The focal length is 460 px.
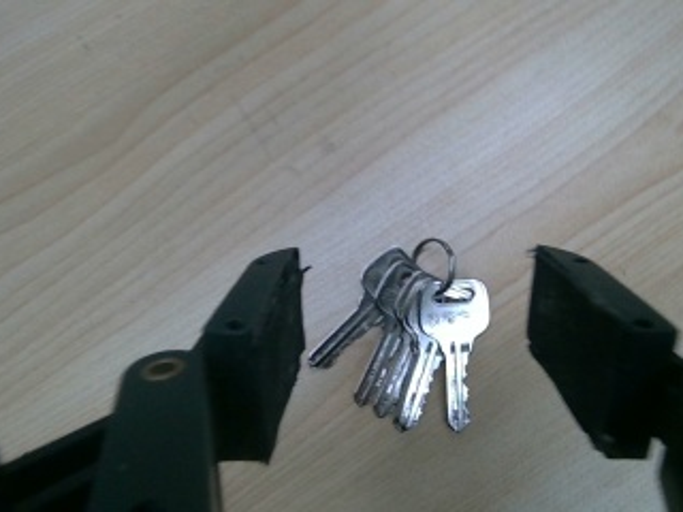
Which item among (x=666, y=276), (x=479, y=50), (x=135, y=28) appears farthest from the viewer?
(x=135, y=28)

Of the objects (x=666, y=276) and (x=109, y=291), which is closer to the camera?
(x=666, y=276)

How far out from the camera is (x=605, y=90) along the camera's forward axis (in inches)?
6.61

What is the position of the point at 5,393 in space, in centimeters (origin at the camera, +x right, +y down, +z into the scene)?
(-12.5, 5.1, 17.9)

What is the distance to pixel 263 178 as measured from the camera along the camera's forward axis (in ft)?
0.590

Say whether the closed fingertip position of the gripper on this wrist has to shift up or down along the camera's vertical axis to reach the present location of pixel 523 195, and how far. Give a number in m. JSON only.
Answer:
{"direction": "up", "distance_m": 0.030}

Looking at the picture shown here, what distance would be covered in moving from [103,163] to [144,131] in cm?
2.0

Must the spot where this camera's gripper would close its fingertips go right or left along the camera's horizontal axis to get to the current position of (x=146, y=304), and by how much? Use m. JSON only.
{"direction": "left", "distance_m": 0.089}

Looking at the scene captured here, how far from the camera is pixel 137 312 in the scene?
0.178 meters

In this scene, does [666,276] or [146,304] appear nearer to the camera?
[666,276]

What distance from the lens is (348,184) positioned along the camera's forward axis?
0.574 ft

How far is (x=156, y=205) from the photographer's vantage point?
184 millimetres

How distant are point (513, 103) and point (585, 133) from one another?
0.029m

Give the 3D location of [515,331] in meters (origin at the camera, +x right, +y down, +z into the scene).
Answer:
(0.061, 0.026, 0.158)

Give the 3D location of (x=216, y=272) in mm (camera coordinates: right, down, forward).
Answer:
(-46, 6, 176)

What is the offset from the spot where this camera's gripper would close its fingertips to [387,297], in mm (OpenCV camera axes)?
(0, 7, 53)

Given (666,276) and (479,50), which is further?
(479,50)

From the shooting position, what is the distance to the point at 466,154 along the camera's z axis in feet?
0.561

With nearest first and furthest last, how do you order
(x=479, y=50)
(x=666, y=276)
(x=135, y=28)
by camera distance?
(x=666, y=276) < (x=479, y=50) < (x=135, y=28)

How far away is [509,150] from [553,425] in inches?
3.88

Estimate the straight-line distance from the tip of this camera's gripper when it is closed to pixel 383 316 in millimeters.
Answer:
54

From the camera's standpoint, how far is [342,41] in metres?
0.185

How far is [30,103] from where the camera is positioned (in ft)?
0.653

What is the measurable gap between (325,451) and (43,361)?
11.1 cm

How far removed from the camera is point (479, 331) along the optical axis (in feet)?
0.518

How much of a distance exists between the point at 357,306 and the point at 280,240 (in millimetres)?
38

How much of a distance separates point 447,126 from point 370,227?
0.048m
